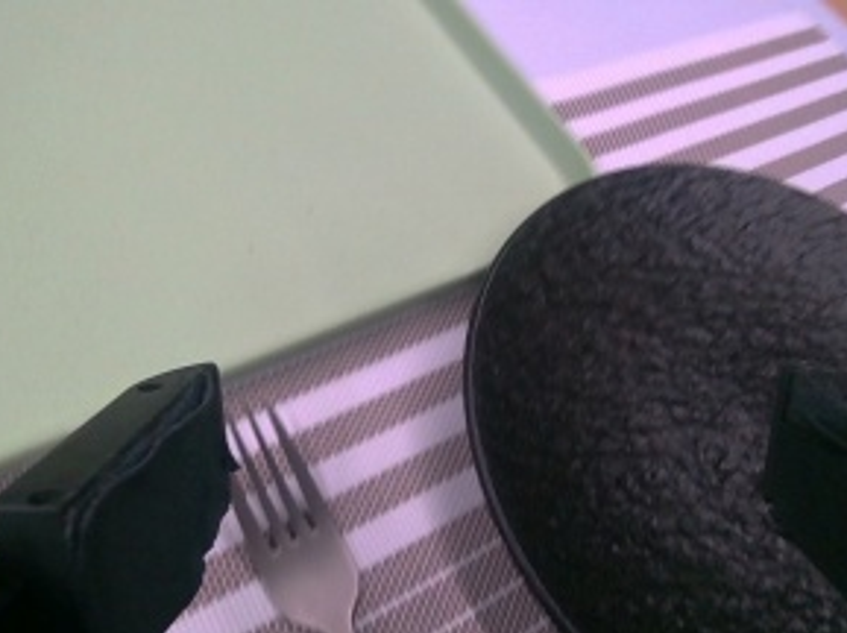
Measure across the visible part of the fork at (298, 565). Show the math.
Actual span ≈ 2.4 cm
Opposite edges: (264, 583), (344, 542)
Span in the image = √((344 − 264)² + (583 − 542)²) = 90 px
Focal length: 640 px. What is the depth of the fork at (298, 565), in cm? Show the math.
Depth = focal length × actual span ÷ span in the image = 640 × 2.4 ÷ 90 = 17.1 cm
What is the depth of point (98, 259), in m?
0.208
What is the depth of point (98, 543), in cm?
6.4
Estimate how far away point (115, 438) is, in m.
0.072
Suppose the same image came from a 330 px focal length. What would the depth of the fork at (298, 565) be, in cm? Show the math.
Depth = focal length × actual span ÷ span in the image = 330 × 2.4 ÷ 90 = 8.8 cm
